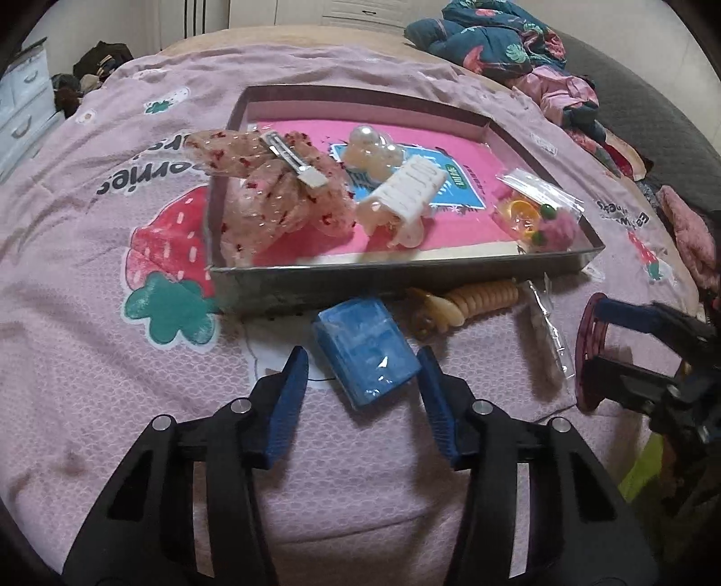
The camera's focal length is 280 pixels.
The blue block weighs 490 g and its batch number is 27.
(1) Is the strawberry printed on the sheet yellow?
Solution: No, the big strawberry printed on the sheet is red.
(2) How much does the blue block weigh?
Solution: The blue block weighs 490 g.
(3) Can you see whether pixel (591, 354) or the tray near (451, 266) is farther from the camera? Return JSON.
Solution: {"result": "pixel (591, 354)"}
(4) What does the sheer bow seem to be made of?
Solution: Thin, see-through fabric
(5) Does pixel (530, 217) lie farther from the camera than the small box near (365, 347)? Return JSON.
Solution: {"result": true}
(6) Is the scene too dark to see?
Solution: No, the indoor light is a bit dim, but the objects are clearly visible.
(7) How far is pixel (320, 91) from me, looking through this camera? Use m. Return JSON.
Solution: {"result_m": 0.230}
